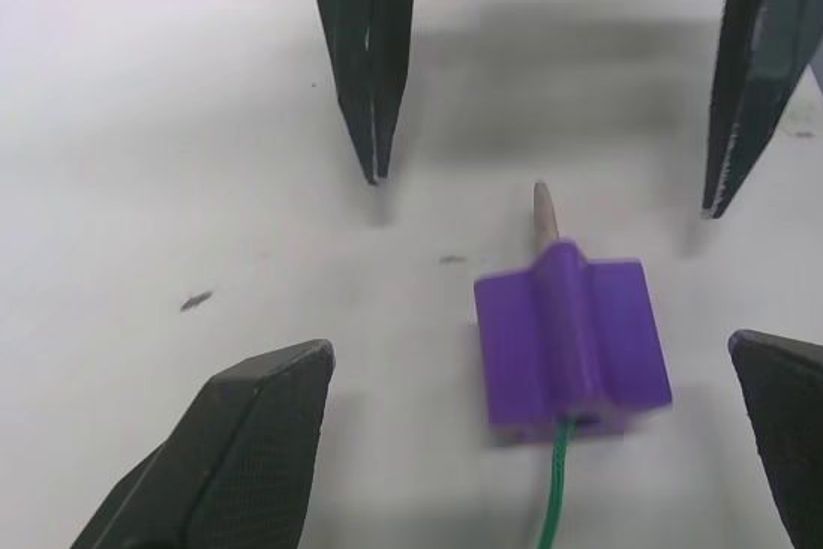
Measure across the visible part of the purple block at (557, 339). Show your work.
Real size ≈ 3.1 cm
Opposite edges: (482, 349), (655, 328)
Size in the image = √((655 − 482)² + (349 − 328)²) = 174 px
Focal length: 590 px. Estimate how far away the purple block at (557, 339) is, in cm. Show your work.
Distance from the camera = focal length × real size / size in the image = 590 × 3.1 / 174 = 10.5 cm
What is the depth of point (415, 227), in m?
0.140
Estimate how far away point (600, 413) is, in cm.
10.1
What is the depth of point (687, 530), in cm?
10.5
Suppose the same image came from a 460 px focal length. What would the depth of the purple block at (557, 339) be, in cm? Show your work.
Distance from the camera = focal length × real size / size in the image = 460 × 3.1 / 174 = 8.2 cm
